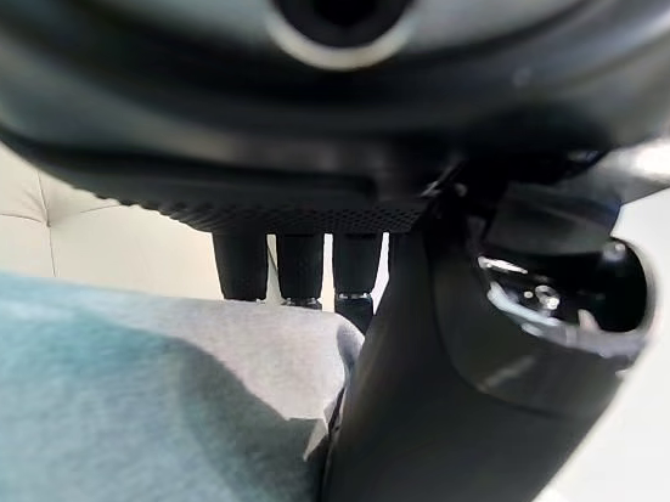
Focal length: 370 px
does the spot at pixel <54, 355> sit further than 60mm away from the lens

yes

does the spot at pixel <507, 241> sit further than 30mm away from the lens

yes

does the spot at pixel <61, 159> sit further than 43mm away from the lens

yes

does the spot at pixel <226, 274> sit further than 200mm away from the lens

no

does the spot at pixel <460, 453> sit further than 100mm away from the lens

no

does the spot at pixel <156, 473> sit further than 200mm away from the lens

no

